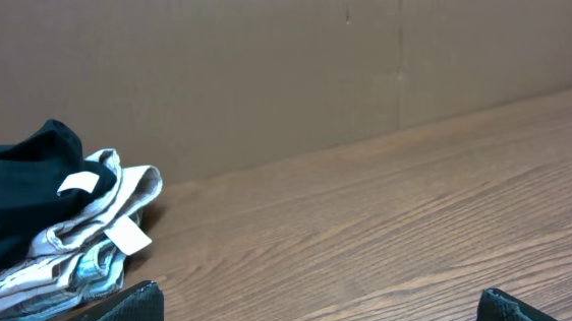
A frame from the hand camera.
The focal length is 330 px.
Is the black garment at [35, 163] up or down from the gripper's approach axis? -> Down.
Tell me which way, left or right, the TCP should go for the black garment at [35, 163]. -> Left.
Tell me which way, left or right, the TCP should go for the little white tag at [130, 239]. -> Left.
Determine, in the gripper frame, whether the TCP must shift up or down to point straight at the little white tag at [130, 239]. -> Down.
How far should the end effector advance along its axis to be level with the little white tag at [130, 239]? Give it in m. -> 0.251 meters.
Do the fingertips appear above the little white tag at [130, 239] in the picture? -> No.
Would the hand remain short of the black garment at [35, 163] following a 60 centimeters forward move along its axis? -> No.
